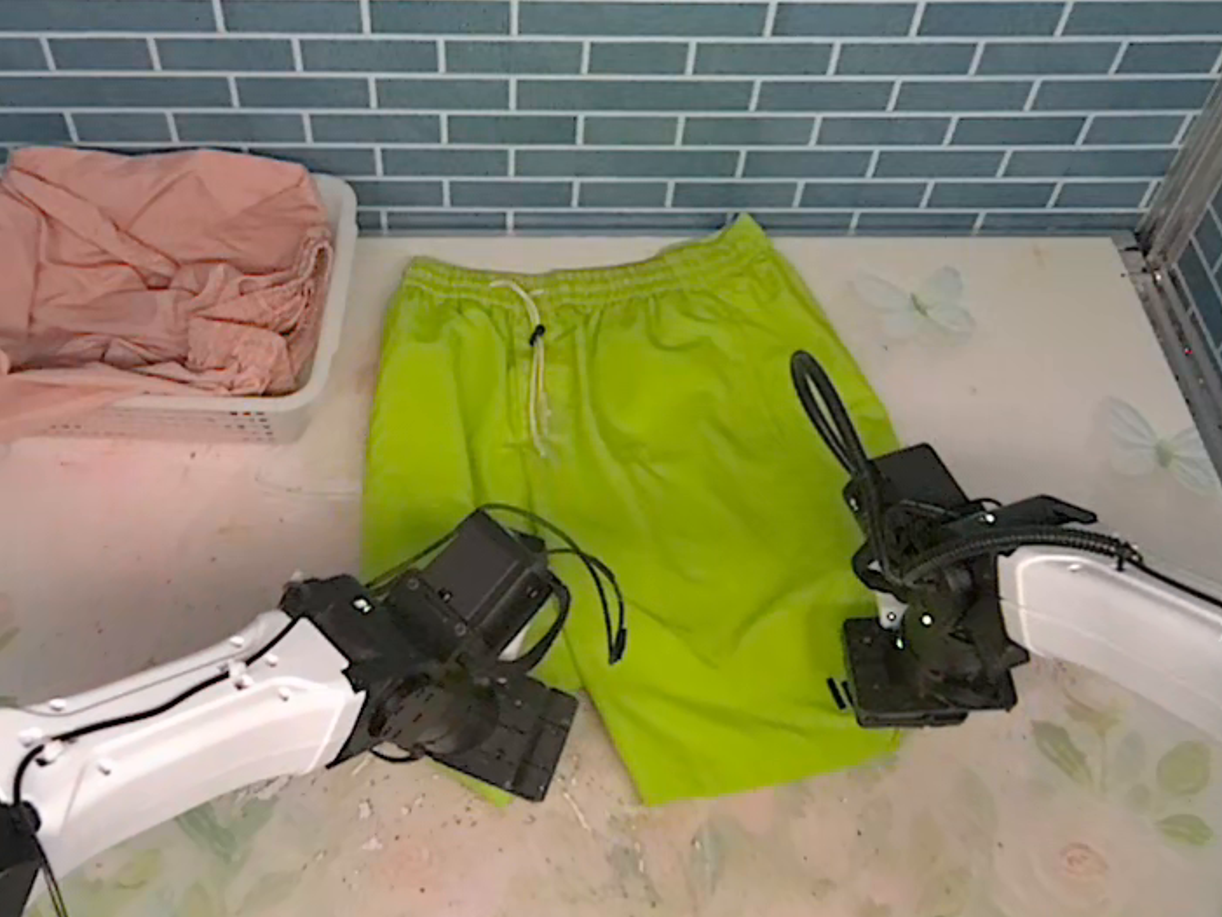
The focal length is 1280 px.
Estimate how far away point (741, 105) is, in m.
1.173
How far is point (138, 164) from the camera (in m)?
1.162
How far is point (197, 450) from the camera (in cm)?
108.6
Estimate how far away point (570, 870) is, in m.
0.863
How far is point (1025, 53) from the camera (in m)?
1.125
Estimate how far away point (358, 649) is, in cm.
61.2
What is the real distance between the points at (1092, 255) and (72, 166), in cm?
96.8
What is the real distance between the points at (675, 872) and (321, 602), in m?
0.384
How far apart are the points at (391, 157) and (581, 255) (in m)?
0.205
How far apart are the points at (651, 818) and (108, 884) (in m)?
0.369
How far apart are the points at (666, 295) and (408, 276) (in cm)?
23.9
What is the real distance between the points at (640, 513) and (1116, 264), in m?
0.582
